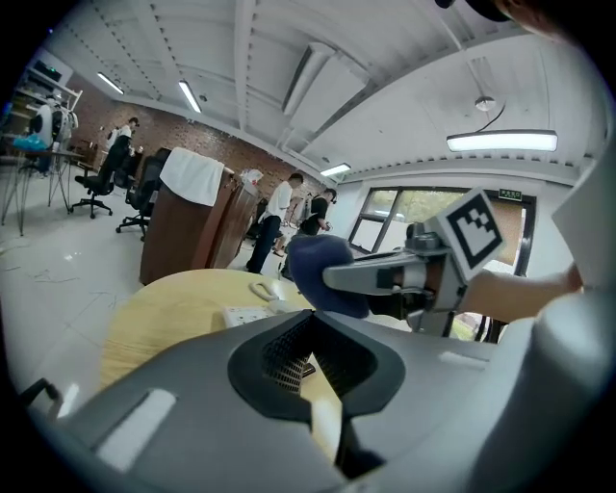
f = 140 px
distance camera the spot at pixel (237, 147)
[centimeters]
approx. 335.4 cm

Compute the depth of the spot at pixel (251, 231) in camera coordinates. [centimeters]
approx. 343.4 cm

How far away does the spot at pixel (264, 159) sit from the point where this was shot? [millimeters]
approx. 3688 mm

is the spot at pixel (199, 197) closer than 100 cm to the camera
yes

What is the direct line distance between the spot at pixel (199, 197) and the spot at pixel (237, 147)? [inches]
approx. 154.1 in

